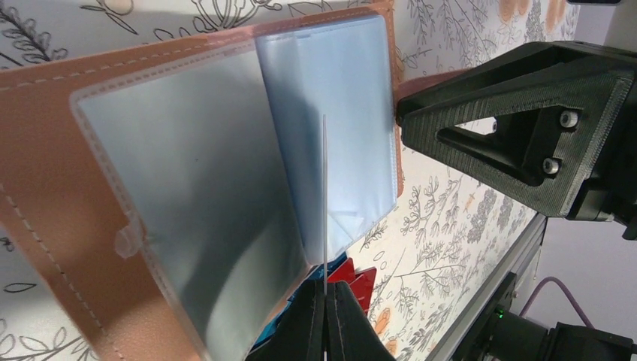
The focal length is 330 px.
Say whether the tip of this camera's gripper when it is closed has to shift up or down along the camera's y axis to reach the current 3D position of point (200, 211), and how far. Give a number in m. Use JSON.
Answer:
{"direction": "up", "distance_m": 0.025}

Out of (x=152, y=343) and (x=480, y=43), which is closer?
(x=152, y=343)

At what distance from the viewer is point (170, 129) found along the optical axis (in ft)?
0.279

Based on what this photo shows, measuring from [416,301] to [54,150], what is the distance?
0.859 ft

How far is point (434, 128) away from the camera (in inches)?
5.77

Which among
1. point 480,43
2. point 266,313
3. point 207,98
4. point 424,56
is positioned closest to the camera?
point 207,98

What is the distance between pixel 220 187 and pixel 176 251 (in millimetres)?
22

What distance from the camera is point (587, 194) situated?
0.135m

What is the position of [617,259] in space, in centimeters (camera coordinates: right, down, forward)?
(53.2, 14.3, 57.6)

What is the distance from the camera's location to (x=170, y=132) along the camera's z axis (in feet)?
0.279

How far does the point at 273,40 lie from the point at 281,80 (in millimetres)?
13

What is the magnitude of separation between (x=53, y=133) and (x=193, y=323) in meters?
0.065

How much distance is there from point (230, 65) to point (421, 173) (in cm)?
15.9

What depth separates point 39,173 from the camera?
0.067 metres

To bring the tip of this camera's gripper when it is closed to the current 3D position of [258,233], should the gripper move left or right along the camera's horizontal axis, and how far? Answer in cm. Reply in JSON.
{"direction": "left", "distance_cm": 2.4}

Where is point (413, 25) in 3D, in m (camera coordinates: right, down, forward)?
(0.051, -0.083, 0.175)

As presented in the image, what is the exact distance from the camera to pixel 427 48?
7.52 inches

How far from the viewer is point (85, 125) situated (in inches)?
2.80

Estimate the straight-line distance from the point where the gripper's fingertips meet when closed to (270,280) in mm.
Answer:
38

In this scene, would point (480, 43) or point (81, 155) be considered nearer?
point (81, 155)

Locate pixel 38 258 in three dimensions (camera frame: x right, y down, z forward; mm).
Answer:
(-60, 17, 68)

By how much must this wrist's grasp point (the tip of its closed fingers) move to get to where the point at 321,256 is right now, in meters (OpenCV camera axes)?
(-0.001, -0.002, 0.043)

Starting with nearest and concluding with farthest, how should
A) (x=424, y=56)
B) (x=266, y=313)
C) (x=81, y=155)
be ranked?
(x=81, y=155), (x=266, y=313), (x=424, y=56)

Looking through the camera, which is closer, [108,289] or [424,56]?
[108,289]

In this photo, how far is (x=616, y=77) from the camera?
115mm

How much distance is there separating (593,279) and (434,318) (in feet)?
1.690

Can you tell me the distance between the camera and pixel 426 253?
0.842ft
